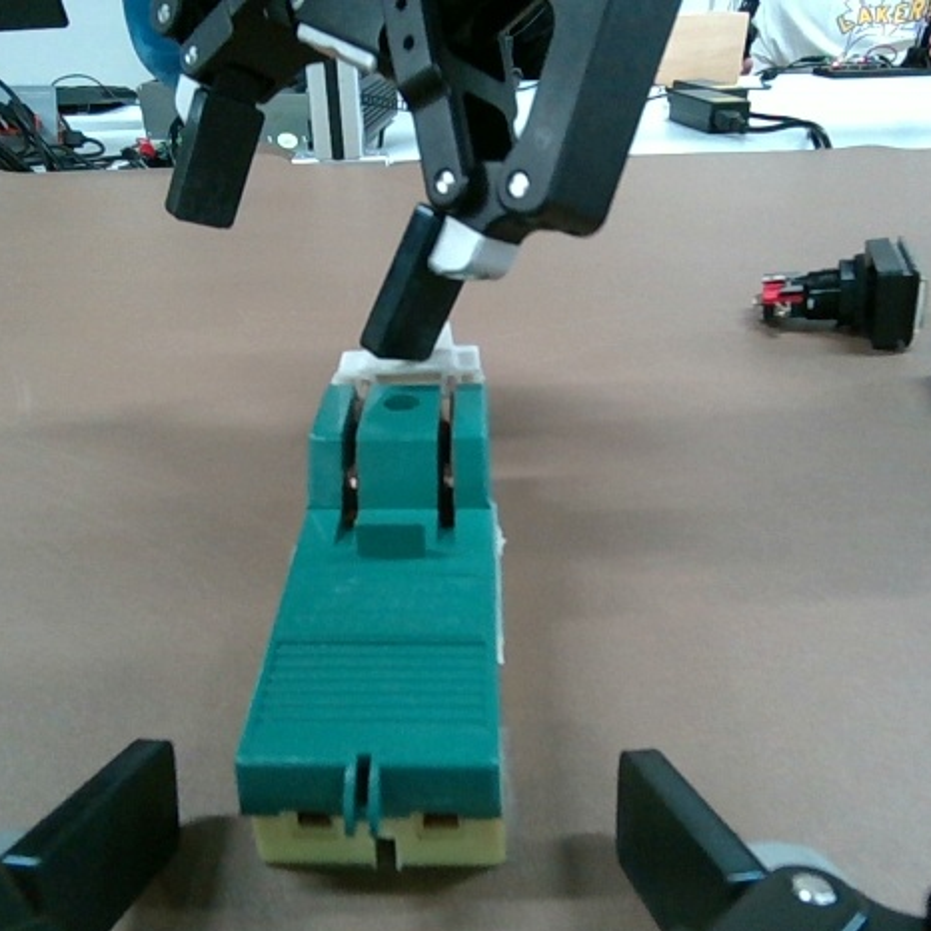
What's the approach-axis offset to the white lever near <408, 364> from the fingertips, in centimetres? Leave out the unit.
5
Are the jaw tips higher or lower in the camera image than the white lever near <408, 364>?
lower
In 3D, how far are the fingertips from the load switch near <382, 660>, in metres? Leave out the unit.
0.04
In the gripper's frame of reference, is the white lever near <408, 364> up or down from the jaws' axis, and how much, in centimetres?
up 9
